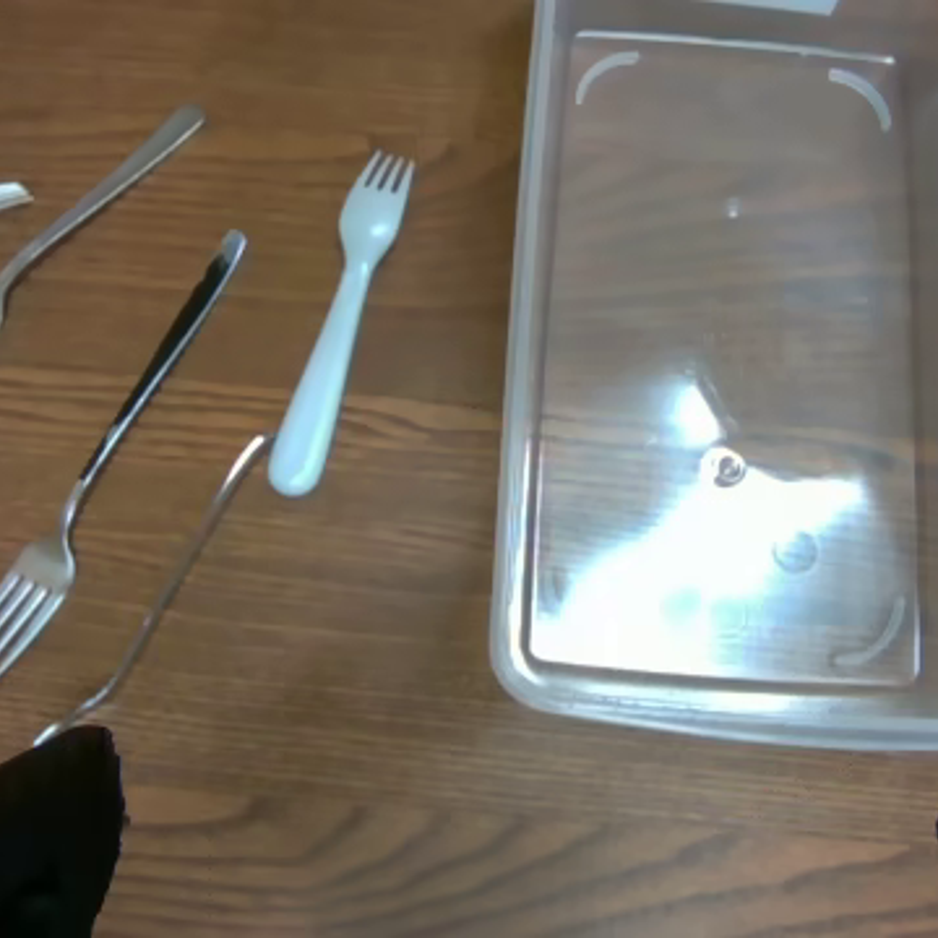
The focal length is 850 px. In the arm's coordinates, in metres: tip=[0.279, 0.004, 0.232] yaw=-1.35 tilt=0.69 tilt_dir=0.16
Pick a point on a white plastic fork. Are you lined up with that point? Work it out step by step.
White plastic fork: at (340, 324)
Going straight down, the gripper lands at: (506, 700)
Gap right in the picture ≈ -0.073 m
Gap up in the picture ≈ 0.153 m
Picture right, in the arm's axes = (cos(yaw), sin(yaw)) = (cos(-1.35), sin(-1.35)) = (0.219, -0.976)
Picture up, in the arm's axes = (-sin(yaw), cos(yaw)) = (0.976, 0.219)
Move = gap right * picture right + gap up * picture up = -0.073 * (0.219, -0.976) + 0.153 * (0.976, 0.219) = (0.133, 0.105) m
Target = tip + move = (0.279, 0.004) + (0.133, 0.105) = (0.412, 0.109) m
Distance to move = sqrt(0.133^2 + 0.105^2) = 0.169 m
Lined up (within 0.02 m)? 0.169 >= 0.02, so no
